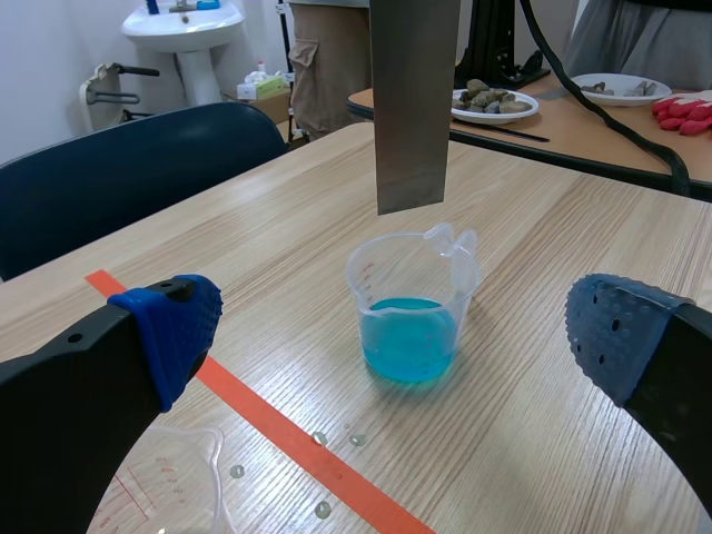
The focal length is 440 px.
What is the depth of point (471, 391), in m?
0.329
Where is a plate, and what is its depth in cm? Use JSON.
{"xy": [465, 116], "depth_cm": 75.0}
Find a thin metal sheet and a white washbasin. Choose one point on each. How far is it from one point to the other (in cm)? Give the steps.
Thin metal sheet: pixel (414, 32), depth ~ 20.7 cm
White washbasin: pixel (169, 32), depth ~ 206.3 cm
Difference in the image plane ~ 139.8 cm
Depth difference = 206.3 - 20.7 = 185.6 cm
Total distance = sqrt(difference in the image plane**2 + depth difference**2) = sqrt(139.8**2 + 185.6**2) = 232.4 cm
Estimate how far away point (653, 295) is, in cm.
7.9
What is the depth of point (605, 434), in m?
0.295
